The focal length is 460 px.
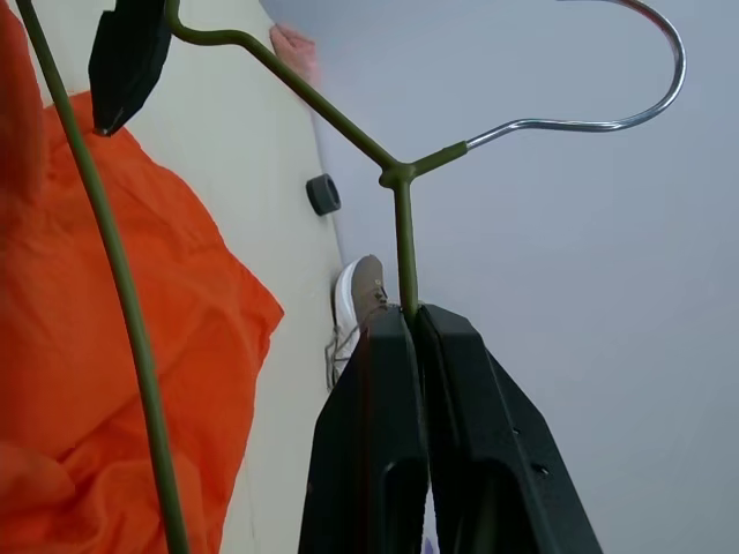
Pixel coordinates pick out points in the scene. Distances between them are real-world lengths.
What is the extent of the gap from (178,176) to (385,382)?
0.35 meters

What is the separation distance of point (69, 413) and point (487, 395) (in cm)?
20.1

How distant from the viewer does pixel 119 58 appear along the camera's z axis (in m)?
0.18

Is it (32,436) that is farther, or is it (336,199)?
(336,199)

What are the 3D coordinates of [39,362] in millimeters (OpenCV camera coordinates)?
(-141, 37, 192)

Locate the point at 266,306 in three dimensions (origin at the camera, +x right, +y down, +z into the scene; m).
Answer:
(-0.095, 0.028, 0.431)

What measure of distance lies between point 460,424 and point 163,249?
0.30 metres

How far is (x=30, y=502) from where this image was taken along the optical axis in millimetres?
169

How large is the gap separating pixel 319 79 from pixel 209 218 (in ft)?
1.91

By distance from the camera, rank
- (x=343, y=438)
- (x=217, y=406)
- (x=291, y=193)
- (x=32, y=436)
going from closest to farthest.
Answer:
1. (x=343, y=438)
2. (x=32, y=436)
3. (x=217, y=406)
4. (x=291, y=193)

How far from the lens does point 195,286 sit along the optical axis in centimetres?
32.4

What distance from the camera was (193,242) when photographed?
0.35 m

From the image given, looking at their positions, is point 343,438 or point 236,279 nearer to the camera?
point 343,438

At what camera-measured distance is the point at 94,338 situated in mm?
218

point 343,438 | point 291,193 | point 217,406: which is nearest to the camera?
point 343,438

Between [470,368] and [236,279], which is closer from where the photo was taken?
[470,368]

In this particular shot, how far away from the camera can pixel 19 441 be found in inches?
6.87

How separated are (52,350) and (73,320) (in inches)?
0.71

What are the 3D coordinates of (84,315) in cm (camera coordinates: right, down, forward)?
(-13.8, 1.9, 21.8)

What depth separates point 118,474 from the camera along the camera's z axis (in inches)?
8.13

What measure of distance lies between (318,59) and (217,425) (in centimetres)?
78.0

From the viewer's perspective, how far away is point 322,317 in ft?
1.99

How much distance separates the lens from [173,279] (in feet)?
1.01
